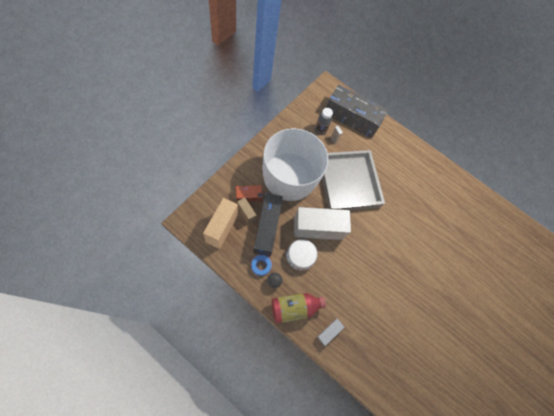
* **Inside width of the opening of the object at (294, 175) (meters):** 0.182 meters
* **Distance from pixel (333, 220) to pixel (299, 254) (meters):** 0.135 meters
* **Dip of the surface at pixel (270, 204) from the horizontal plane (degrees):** 0 deg
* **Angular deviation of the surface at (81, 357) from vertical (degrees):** 0 deg
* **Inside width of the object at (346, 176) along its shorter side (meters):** 0.156 meters
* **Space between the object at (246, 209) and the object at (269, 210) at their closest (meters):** 0.014 meters
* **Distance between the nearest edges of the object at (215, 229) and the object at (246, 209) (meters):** 0.012 meters
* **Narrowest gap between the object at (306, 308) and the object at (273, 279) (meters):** 0.027 meters
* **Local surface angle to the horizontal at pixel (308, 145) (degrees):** 88 deg
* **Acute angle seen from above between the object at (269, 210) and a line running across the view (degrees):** 80 deg
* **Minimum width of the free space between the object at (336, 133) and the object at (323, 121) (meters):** 0.021 meters
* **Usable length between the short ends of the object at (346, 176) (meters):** 0.174 meters
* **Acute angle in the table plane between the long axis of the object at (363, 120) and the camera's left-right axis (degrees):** 29 deg
